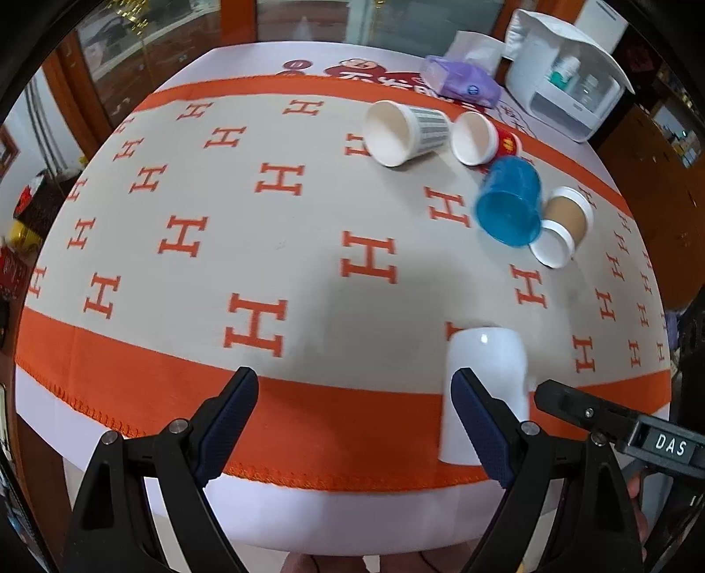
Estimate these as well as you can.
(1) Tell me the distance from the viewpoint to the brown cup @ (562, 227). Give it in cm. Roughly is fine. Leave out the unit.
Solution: 21
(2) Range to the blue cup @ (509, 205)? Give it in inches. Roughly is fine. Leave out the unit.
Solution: 9
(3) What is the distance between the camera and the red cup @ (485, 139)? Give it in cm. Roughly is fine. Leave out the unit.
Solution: 25
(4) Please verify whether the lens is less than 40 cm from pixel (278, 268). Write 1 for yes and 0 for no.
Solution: 1
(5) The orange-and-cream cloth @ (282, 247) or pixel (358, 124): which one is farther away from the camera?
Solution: pixel (358, 124)
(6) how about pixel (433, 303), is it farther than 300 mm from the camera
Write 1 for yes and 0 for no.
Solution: 0
